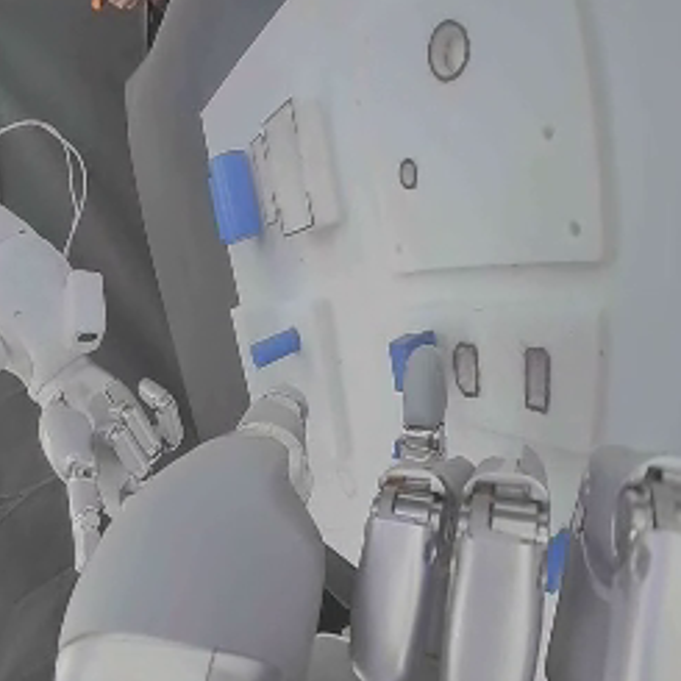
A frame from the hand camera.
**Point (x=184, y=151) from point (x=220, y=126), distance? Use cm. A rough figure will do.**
12 centimeters

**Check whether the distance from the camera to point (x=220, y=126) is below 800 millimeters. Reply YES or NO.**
YES

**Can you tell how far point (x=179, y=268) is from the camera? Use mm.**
507 millimeters

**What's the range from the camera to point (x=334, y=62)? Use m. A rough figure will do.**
0.19 meters

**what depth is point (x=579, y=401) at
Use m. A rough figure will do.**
0.13 meters

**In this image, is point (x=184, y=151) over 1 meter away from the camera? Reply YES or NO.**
NO

